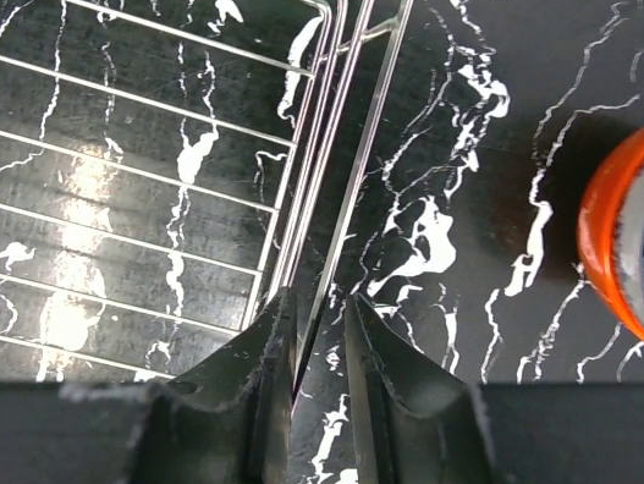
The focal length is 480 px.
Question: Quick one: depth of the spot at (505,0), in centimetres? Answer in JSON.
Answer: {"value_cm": 22.3}

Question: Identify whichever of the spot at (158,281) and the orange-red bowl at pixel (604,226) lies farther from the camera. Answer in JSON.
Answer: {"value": "spot at (158,281)"}

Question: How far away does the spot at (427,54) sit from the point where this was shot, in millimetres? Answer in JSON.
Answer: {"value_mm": 226}

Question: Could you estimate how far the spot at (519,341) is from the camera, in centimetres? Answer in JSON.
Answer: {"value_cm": 25.9}

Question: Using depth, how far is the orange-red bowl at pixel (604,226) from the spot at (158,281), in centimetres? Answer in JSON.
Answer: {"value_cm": 20.4}

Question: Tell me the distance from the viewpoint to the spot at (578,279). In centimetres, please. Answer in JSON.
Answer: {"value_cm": 25.4}

